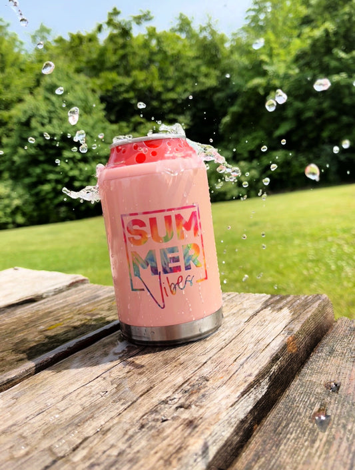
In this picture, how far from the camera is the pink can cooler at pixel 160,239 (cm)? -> 42.0
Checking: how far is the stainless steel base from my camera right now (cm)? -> 43.2
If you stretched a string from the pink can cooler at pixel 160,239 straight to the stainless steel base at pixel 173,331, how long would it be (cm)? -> 6.1
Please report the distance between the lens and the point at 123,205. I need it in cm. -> 42.5
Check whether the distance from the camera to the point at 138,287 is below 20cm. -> No.
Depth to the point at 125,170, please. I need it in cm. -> 42.1
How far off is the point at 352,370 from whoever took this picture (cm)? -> 39.3
